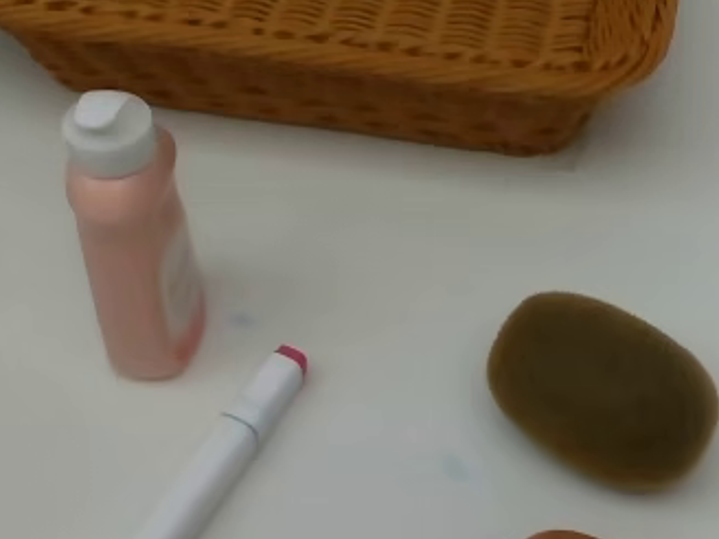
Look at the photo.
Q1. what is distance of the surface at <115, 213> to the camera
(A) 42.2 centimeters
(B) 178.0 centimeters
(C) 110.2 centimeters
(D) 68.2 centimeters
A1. A

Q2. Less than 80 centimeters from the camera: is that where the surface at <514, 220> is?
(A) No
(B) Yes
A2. B

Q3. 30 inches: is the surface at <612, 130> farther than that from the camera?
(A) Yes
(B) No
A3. B

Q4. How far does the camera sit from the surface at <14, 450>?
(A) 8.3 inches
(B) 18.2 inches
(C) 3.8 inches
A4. B

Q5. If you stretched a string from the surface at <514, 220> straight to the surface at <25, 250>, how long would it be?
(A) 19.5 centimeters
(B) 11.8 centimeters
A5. A

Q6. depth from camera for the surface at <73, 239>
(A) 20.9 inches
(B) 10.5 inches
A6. A

